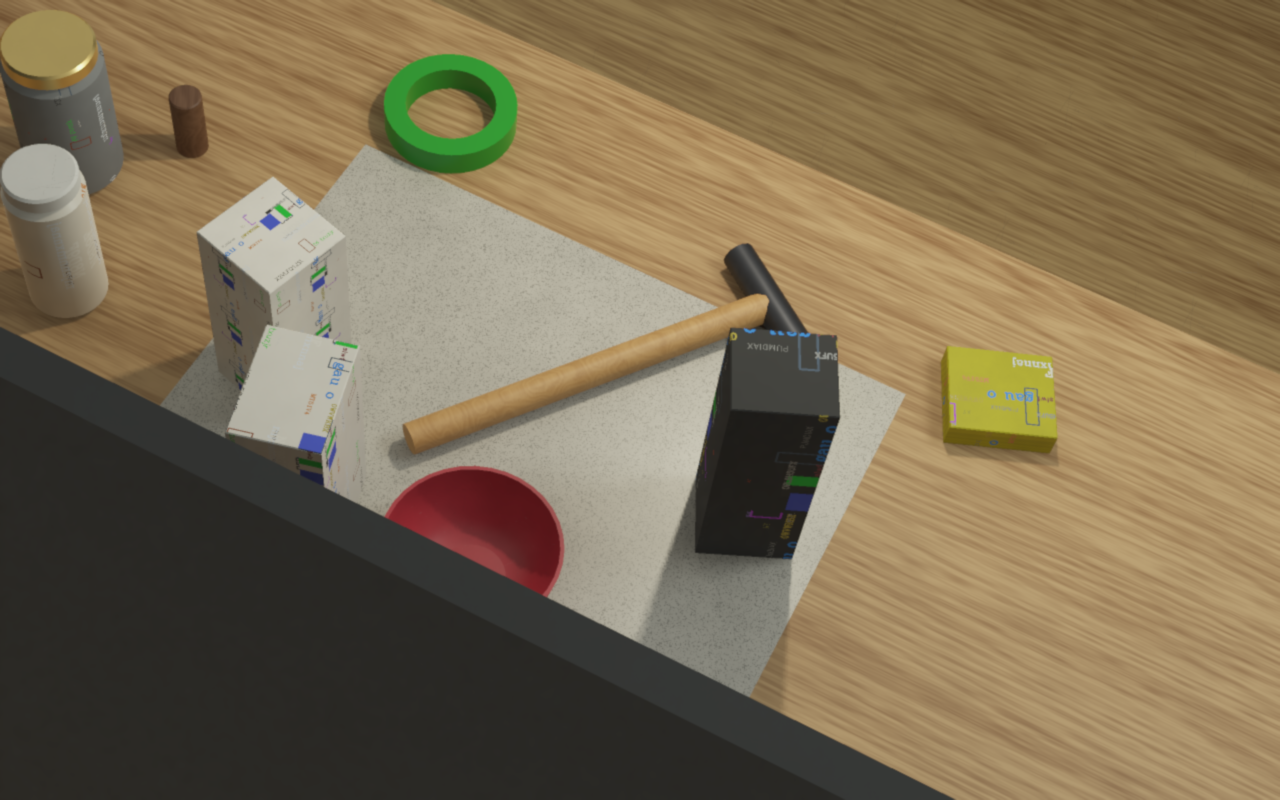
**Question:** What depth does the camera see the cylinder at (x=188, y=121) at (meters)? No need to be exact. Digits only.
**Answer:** 1.6

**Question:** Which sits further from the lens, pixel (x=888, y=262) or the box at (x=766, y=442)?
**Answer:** pixel (x=888, y=262)

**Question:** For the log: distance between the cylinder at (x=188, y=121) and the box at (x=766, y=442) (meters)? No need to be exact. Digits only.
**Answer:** 0.6

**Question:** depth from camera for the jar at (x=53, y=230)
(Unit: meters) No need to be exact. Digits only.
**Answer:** 1.4

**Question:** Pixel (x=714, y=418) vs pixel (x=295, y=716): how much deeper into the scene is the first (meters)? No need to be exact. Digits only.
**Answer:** 0.4

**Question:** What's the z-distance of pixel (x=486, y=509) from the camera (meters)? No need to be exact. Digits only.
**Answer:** 1.4

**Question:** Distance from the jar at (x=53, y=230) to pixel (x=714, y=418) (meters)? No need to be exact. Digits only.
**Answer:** 0.5

